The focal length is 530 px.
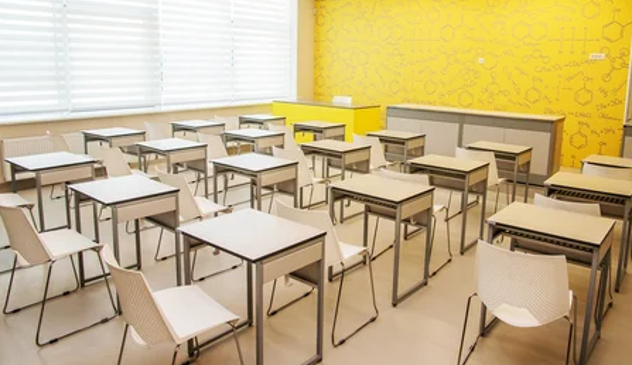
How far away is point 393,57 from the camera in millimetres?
10535

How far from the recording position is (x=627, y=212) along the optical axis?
12.9ft

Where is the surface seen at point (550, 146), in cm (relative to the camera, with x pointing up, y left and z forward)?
(50, -326, 720)

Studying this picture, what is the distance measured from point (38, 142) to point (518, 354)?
6571mm

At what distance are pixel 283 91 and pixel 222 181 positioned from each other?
450 centimetres

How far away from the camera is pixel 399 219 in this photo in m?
3.67

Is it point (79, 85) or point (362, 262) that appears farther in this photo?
point (79, 85)

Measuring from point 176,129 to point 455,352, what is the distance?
18.6 feet

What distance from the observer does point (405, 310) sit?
12.3 feet

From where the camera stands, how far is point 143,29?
8648mm

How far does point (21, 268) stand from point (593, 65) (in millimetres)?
8052

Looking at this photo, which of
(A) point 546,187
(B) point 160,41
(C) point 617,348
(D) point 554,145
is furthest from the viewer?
(B) point 160,41

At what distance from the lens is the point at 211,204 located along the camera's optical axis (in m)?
4.77

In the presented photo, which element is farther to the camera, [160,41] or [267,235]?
[160,41]

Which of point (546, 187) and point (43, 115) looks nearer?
point (546, 187)

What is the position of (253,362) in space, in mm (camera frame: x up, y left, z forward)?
(-1043, 358, 3108)

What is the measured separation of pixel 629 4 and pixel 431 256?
224 inches

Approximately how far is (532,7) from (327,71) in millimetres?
4588

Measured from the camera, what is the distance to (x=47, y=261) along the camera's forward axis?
335 cm

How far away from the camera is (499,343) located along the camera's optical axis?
3.32m

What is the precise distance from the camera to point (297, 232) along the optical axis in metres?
3.00

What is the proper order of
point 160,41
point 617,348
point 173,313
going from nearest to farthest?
1. point 173,313
2. point 617,348
3. point 160,41

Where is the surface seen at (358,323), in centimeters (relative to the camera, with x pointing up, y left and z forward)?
(-94, -29, 356)
